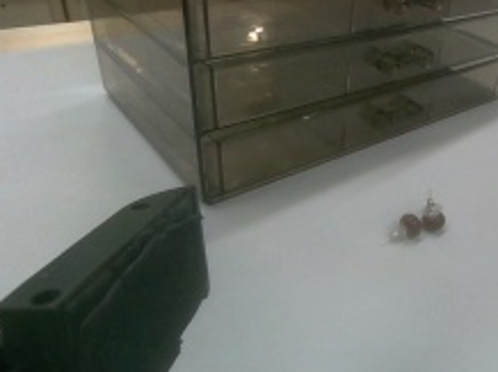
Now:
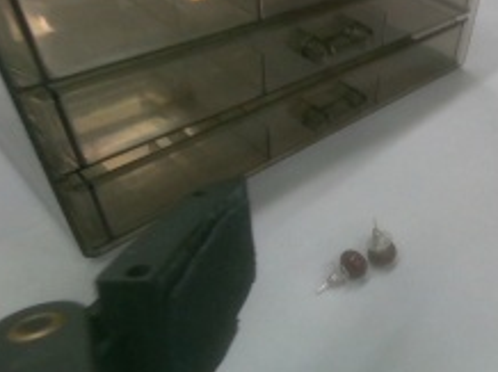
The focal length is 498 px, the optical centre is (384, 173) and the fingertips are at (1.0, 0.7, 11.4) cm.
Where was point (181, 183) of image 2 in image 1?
[273, 159]
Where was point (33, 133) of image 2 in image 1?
[194, 94]
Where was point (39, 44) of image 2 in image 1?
[210, 31]
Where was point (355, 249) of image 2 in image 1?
[412, 213]
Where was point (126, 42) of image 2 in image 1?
[259, 38]
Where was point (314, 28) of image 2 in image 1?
[387, 46]
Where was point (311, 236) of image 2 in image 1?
[377, 206]
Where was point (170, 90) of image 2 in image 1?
[278, 81]
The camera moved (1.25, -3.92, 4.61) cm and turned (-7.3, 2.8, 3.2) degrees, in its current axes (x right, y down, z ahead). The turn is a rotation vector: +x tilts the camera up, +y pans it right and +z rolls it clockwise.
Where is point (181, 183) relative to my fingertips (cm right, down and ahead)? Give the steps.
In image 1: (273, 159)
Lens distortion: small
Corrected for the turn = (273, 159) rotated by (7.3, -2.8, -3.2) degrees = (243, 101)
Parallax in y = 101 − 183 = -82 px
Pixels from centre = 101 − 173 = -72 px
Depth = (focal length × move down − pixels from centre × move ahead) / parallax = (498 × (-3.92) − (-72) × 4.61) / (-82) = (-1952.16 − (-331.92)) / (-82) = -1620.24 / (-82) = 19.8 cm
Right of the camera = (x − centre x) × depth / focal length = (181 − 384) × 19.8 / 498 = -8.1 cm
Down from the camera = (y − centre y) × depth / focal length = (183 − 173) × 19.8 / 498 = 0.4 cm
Offset = (right, down, depth) − fingertips = (-8.1, 0.4, 19.8) − (1.0, 0.7, 11.4) = (-9.1, -0.3, 8.4) cm
Between the fingers? no
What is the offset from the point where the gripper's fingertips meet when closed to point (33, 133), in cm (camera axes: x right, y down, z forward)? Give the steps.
In image 1: (194, 94)
Lens distortion: small
Corrected for the turn = (194, 94) rotated by (7.3, -2.8, -3.2) degrees = (154, 37)
Parallax in x = 154 − 33 = 121 px
Pixels from centre = 154 − 384 = -230 px
Depth = (focal length × move right − pixels from centre × move ahead) / parallax = (498 × 1.25 − (-230) × 4.61) / 121 = (622.5 − (-1060.3)) / 121 = 1682.8 / 121 = 13.9 cm
Right of the camera = (x − centre x) × depth / focal length = (33 − 384) × 13.9 / 498 = -9.8 cm
Down from the camera = (y − centre y) × depth / focal length = (133 − 173) × 13.9 / 498 = -1.1 cm
Offset = (right, down, depth) − fingertips = (-9.8, -1.1, 13.9) − (1.0, 0.7, 11.4) = (-10.8, -1.8, 2.5) cm
Between the fingers? no
